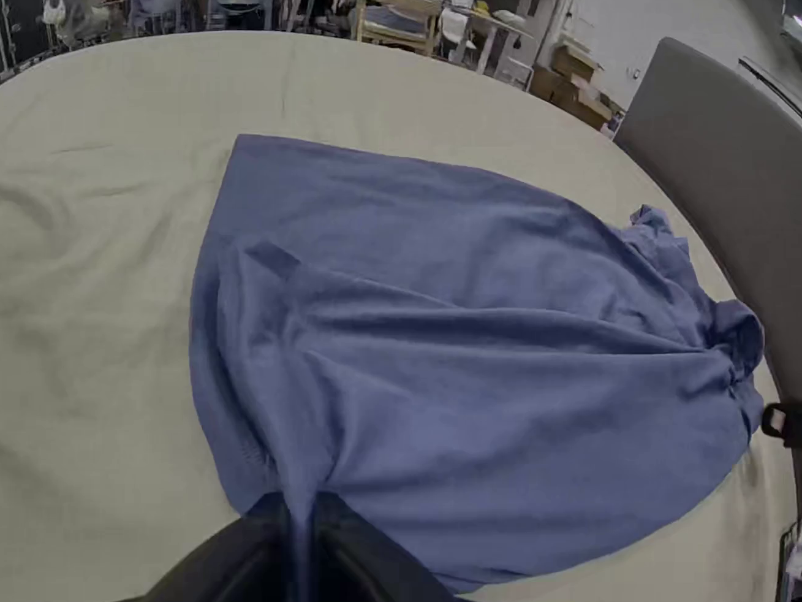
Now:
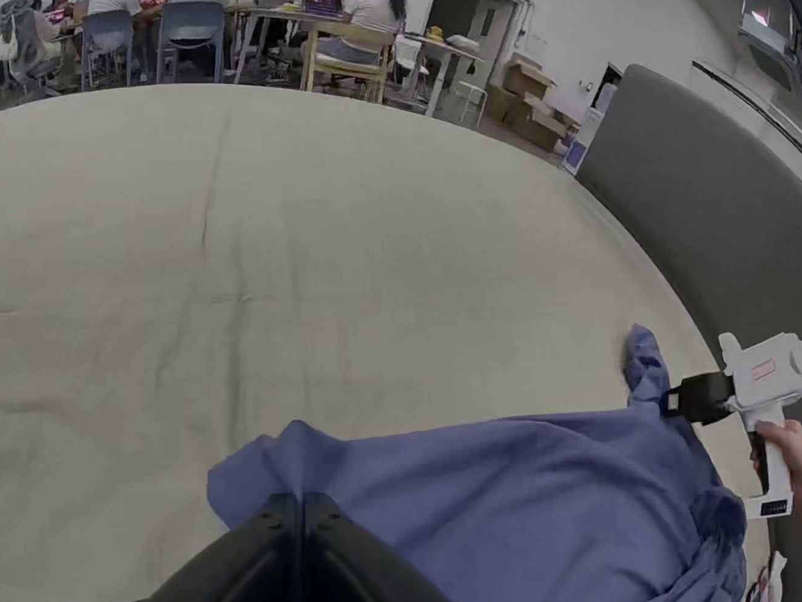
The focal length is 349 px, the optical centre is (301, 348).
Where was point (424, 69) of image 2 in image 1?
[471, 44]
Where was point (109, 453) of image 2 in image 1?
[208, 212]
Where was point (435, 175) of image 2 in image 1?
[479, 105]
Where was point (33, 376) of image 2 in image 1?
[137, 176]
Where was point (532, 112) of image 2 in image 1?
[578, 94]
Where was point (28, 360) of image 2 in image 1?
[132, 168]
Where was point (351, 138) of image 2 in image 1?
[404, 73]
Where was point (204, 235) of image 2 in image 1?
[286, 109]
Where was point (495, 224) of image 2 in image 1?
[532, 143]
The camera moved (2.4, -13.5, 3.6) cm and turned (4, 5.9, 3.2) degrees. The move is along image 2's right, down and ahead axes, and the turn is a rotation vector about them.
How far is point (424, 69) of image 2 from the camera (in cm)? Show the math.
Same point in image 1: (471, 44)
Lens distortion: too large to triangulate
Estimated depth ≈ 243.7 cm
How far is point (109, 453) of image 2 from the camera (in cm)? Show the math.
Same point in image 1: (208, 212)
Lens distortion: too large to triangulate
Estimated depth ≈ 18.3 cm
